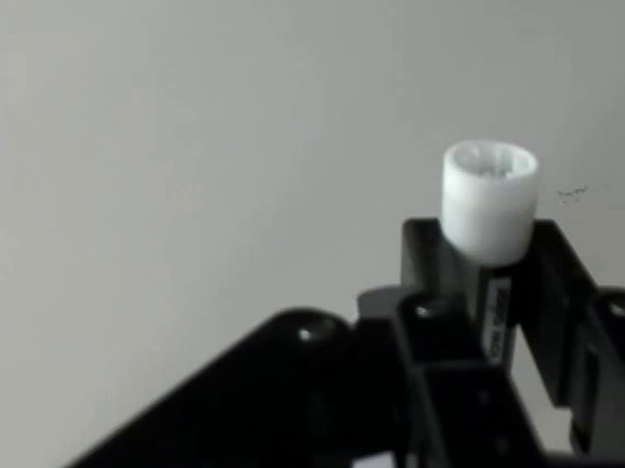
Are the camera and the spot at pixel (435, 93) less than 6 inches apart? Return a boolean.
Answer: false
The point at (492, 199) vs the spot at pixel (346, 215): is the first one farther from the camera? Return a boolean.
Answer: false
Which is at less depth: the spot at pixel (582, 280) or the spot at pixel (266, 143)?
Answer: the spot at pixel (582, 280)
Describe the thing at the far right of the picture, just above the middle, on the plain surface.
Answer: It is a small cluster of dark specks or marks on the pale surface.
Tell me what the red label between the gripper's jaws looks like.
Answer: The label there isn't red; it is a pale strip with dark lettering on it.
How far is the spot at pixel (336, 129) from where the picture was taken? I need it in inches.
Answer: roughly 12.8 inches
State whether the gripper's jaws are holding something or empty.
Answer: The jaws appear to be closed around an object.
